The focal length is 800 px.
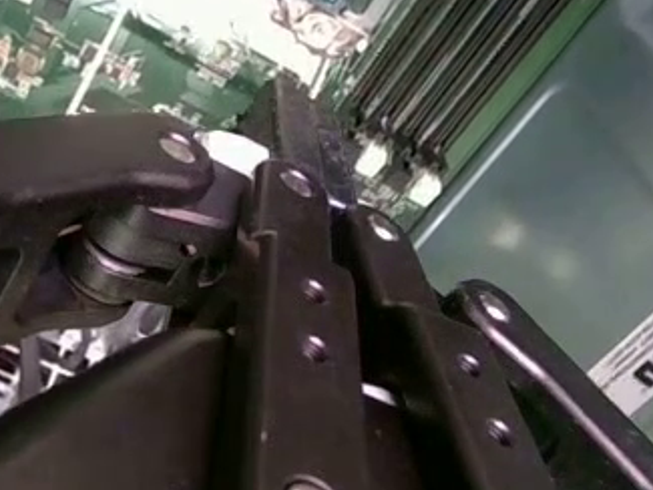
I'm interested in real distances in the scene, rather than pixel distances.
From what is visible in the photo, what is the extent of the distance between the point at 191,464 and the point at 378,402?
31 millimetres

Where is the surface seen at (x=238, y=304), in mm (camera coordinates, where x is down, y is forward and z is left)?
(7, 96, 11)

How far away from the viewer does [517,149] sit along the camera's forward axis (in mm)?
256

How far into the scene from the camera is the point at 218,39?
0.245 meters

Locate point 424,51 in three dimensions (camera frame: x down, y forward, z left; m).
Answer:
(-0.060, 0.248, -0.030)

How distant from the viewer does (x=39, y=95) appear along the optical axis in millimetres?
254

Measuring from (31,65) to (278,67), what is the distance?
0.080 meters

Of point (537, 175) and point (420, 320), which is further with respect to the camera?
point (537, 175)

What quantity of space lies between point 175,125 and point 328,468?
6.5cm

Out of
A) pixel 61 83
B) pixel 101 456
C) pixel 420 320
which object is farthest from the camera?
pixel 61 83

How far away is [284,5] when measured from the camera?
9.29 inches

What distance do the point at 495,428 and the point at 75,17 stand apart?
0.652 feet

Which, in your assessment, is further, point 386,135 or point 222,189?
point 386,135

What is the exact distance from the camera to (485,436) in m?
0.088

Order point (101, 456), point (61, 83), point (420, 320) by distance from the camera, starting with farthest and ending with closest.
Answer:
1. point (61, 83)
2. point (420, 320)
3. point (101, 456)

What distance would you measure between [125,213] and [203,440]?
0.040 m

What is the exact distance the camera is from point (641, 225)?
19.3 centimetres

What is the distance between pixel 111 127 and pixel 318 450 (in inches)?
2.28

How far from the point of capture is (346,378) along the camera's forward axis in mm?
85

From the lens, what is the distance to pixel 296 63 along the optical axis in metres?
0.251

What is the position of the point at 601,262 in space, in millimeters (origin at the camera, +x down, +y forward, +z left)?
(4, 200, -65)

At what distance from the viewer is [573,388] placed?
116mm

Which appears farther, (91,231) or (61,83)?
(61,83)
